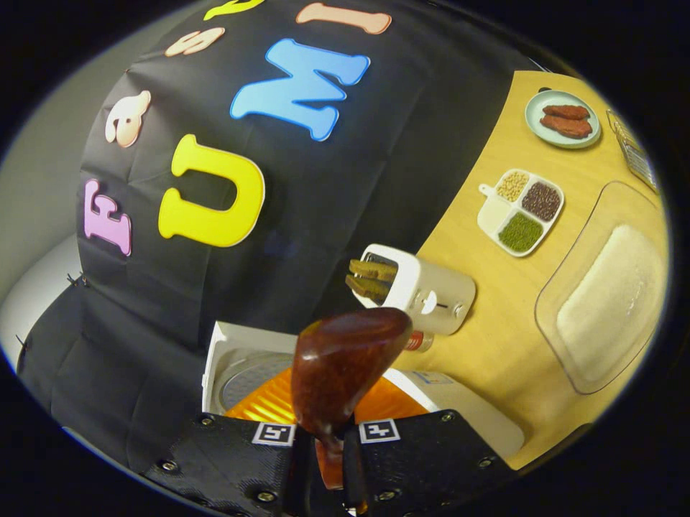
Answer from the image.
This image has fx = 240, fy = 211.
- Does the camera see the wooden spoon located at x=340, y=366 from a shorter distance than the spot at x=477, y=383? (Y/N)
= Y
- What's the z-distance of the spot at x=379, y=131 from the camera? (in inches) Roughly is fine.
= 19
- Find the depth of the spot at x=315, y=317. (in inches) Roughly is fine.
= 27
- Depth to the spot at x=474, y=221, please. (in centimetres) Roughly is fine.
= 44
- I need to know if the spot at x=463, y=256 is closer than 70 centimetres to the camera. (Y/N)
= Y
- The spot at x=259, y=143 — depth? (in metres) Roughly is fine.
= 0.48
